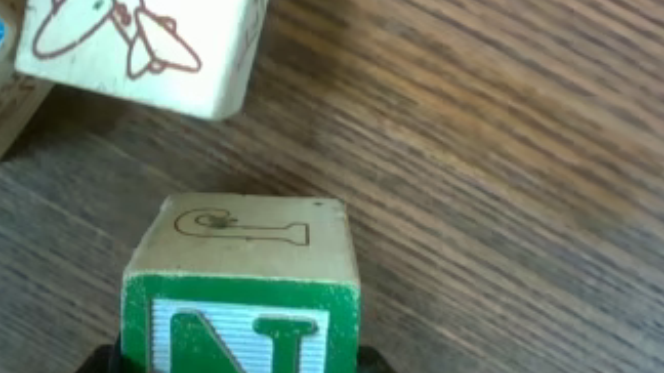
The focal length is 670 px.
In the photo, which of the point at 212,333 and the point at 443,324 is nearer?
the point at 212,333

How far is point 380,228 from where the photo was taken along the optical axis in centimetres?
12.0

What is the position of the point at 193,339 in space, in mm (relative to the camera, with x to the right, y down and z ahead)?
(-17, 19, 81)

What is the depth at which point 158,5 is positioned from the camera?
8.3 cm

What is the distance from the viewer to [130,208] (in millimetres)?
118

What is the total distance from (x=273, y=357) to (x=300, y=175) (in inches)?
1.65

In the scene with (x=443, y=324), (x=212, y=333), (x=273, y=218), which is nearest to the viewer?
(x=212, y=333)

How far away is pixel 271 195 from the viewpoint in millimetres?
118

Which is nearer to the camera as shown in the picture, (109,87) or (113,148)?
(109,87)

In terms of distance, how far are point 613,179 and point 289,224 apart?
0.189 ft

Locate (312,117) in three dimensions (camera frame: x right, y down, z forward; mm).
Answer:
(-4, -12, 116)

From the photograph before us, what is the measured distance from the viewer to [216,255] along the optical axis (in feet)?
0.28

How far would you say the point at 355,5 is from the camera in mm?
114

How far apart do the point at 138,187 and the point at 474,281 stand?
6.1 cm

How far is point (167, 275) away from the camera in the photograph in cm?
8.0

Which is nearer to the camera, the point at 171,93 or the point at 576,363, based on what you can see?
the point at 171,93

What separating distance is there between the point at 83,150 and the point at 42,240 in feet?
0.06

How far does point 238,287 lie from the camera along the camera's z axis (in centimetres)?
8.0

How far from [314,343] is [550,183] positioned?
0.187 feet

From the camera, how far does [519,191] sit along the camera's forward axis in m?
0.12

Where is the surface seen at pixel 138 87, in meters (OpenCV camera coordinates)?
(-0.026, -0.013, 0.085)

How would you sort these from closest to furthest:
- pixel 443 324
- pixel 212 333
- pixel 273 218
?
1. pixel 212 333
2. pixel 273 218
3. pixel 443 324
